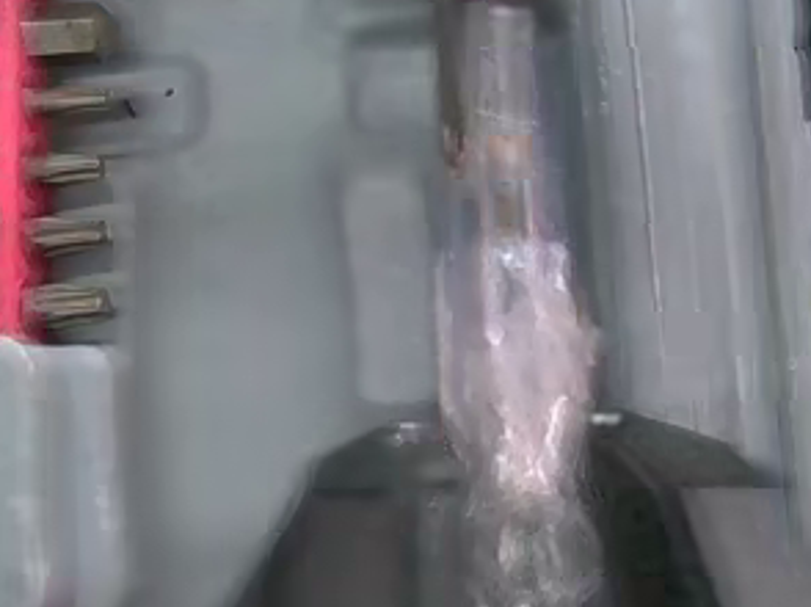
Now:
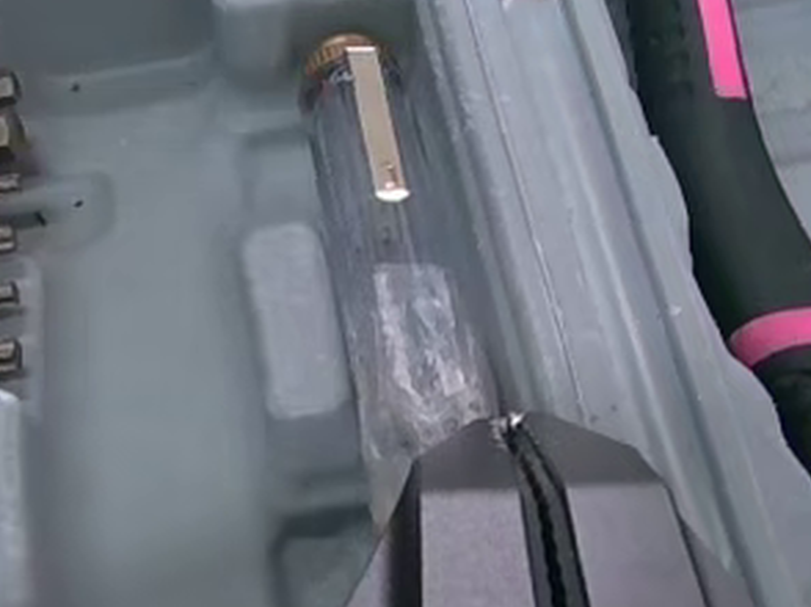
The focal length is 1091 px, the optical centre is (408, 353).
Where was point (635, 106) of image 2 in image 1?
[795, 82]
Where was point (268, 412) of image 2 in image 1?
[356, 385]
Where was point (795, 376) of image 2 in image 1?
out of view
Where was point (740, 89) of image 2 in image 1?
out of view
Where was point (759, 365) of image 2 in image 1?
out of view
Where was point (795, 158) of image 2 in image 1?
out of view
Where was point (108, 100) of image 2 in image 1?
out of view
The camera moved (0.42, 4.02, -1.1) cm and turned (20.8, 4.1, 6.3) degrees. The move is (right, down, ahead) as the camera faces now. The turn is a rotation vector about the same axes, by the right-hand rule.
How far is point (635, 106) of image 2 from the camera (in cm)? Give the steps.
In image 1: (795, 82)
Lens distortion: small
Corrected for the turn = (795, 82) rotated by (-20.8, -4.1, -6.3) degrees = (690, 450)
Disparity in y = 450 - 106 = 344 px
Pixels from centre = 450 - 353 = 97 px
Depth = (focal length × move down - pixels from centre × move ahead) / disparity = (1091 × 4.02 - 97 × (-1.1)) / 344 = (4385.82 - (-106.7)) / 344 = 4492.52 / 344 = 13.1 cm
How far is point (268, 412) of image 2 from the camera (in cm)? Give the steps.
In image 1: (356, 385)
Lens distortion: small
Corrected for the turn = (356, 385) rotated by (-20.8, -4.1, -6.3) degrees = (296, 816)
Disparity in y = 816 - 412 = 404 px
Pixels from centre = 816 - 353 = 463 px
Depth = (focal length × move down - pixels from centre × move ahead) / disparity = (1091 × 4.02 - 463 × (-1.1)) / 404 = (4385.82 - (-509.3)) / 404 = 4895.12 / 404 = 12.1 cm
